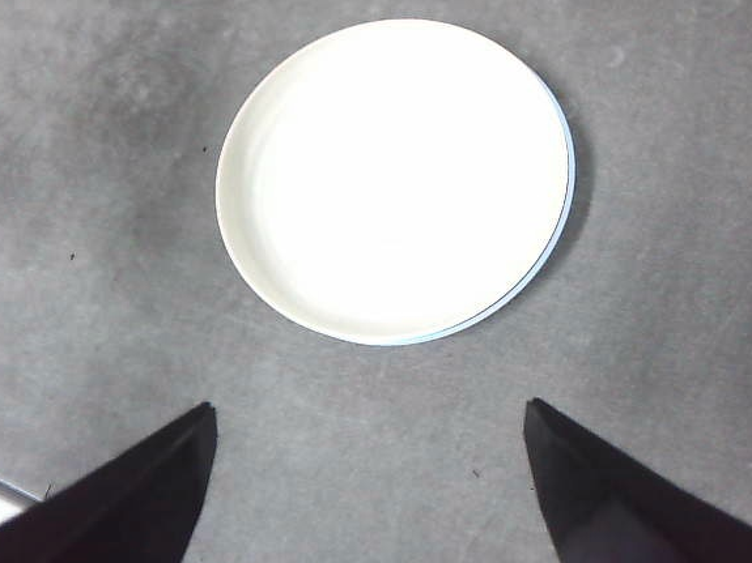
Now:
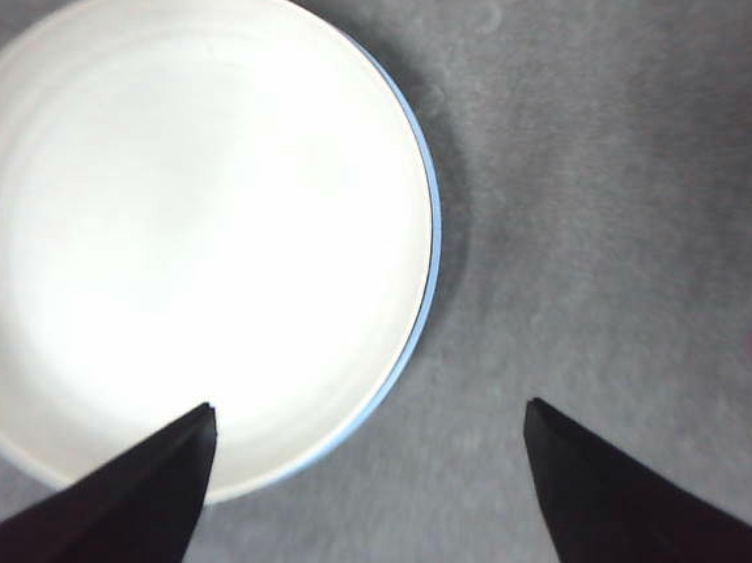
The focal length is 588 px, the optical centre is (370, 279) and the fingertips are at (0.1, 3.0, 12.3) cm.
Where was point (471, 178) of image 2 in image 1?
[595, 160]
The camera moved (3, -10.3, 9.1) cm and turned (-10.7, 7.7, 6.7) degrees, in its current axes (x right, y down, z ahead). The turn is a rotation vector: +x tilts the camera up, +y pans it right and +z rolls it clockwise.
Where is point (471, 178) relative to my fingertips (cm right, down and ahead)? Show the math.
Same point in image 1: (595, 160)
Lens distortion: small
Corrected for the turn = (595, 160) rotated by (10.7, -7.7, -6.7) degrees = (497, 25)
Disparity in y = 25 - 178 = -153 px
Pixels from centre = 25 - 279 = -254 px
Depth = (focal length × move down - pixels from centre × move ahead) / disparity = (588 × (-10.3) - (-254) × 9.1) / (-153) = (-6056.4 - (-2311.4)) / (-153) = -3745 / (-153) = 24.5 cm
Right of the camera = (x - centre x) × depth / focal length = (471 - 370) × 24.5 / 588 = 4.2 cm
Down from the camera = (y - centre y) × depth / focal length = (178 - 279) × 24.5 / 588 = -4.2 cm
From the fingertips = (right, down, depth) - fingertips = (4.2, -4.2, 24.5) - (0.1, 3.0, 12.3) = (4.1, -7.2, 12.2) cm
Between the fingers? no
